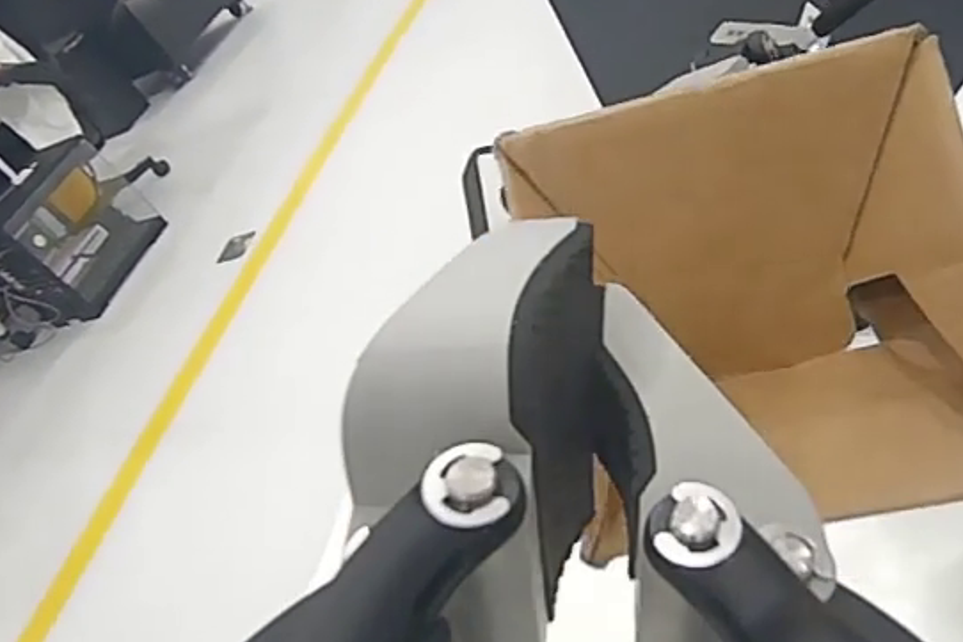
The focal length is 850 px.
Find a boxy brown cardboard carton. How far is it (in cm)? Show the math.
Pixel: (800, 201)
Edge pixels: (711, 84), (843, 516)
Apparent span = √((843 - 711)² + (516 - 84)²) = 452 px
True span ≈ 7.9 cm
Distance = focal length × true span / apparent span = 850 × 7.9 / 452 = 14.9 cm
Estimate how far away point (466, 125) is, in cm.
261.7
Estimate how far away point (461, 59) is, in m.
2.98
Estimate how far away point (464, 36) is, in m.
3.10
